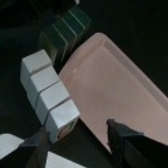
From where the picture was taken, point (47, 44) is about 0.30 metres away.
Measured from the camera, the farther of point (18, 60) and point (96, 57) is point (96, 57).
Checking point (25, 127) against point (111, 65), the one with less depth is point (25, 127).
